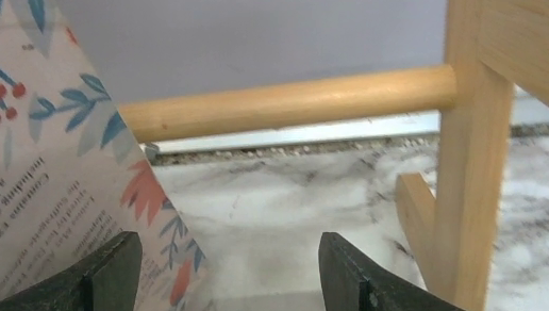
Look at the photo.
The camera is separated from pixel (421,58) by 267 millimetres.
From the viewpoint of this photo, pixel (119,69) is 267 millimetres away.
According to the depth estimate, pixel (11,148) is 91 millimetres from the camera.
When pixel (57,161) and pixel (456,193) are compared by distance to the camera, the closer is pixel (57,161).
